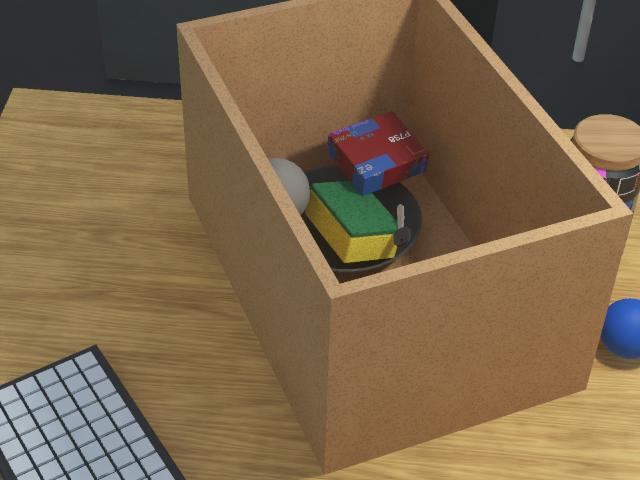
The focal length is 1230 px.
Along the camera's viewing axis, the key at <401, 232> is 118.1 centimeters out.
In camera coordinates, the box at <377, 153> has a depth of 122.9 centimeters.
Between the box at <377, 153> and the sponge at <352, 222>, the distance is 8.9 centimeters.
Straight-line distance, the key at <401, 232> to the ball at <622, 328>: 22.5 centimeters.
Of the two, the point at <393, 63> and the point at <84, 414>, the farther is the point at <393, 63>.
The distance from the camera to the ball at <622, 328> is 111.9 centimeters.
The range from the camera to the sponge at <352, 222> is 118.0 centimeters.
